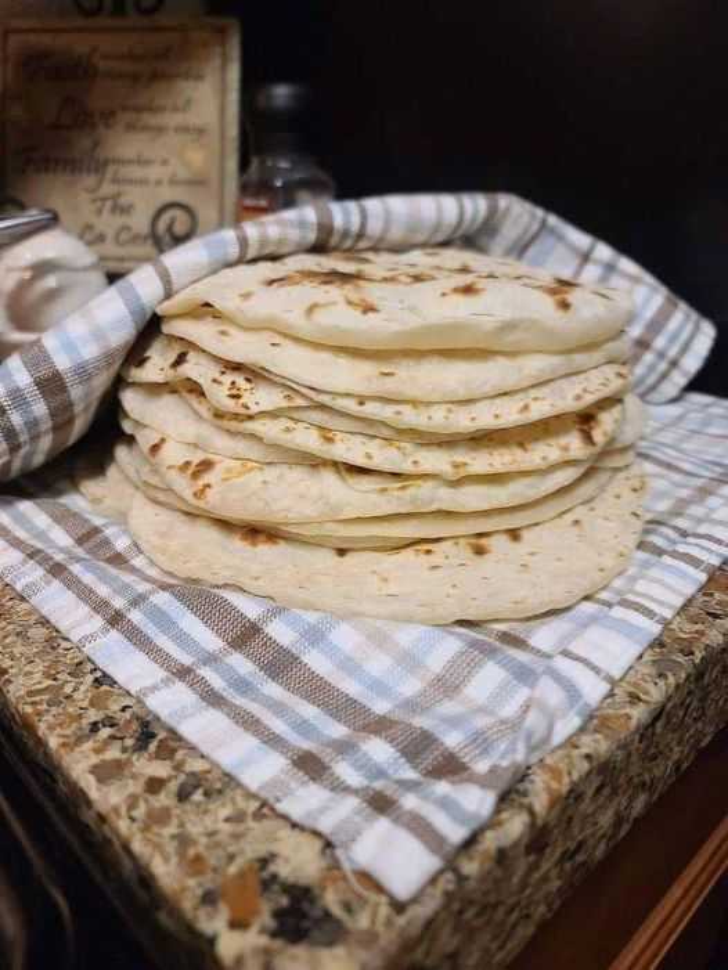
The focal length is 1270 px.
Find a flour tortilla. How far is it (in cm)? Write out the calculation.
Pixel: (411, 569)
Edges: (154, 561), (627, 561)
Size in the image = 627 − 154 = 473 px
Real size ≈ 19.0 cm
Depth = focal length × real size / size in the image = 1270 × 19.0 / 473 = 51.0 cm
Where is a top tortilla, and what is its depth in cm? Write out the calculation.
Pixel: (411, 302)
Edges: (170, 298), (627, 310)
Size in the image = √((627 − 170)² + (310 − 298)²) = 457 px
Real size ≈ 19.5 cm
Depth = focal length × real size / size in the image = 1270 × 19.5 / 457 = 54.2 cm
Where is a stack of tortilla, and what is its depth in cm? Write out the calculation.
Pixel: (384, 435)
Edges: (122, 426), (633, 443)
Size in the image = √((633 − 122)² + (443 − 426)²) = 511 px
Real size ≈ 21.0 cm
Depth = focal length × real size / size in the image = 1270 × 21.0 / 511 = 52.2 cm
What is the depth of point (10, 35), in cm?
74.5
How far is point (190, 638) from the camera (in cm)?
47.6
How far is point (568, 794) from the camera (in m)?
0.421
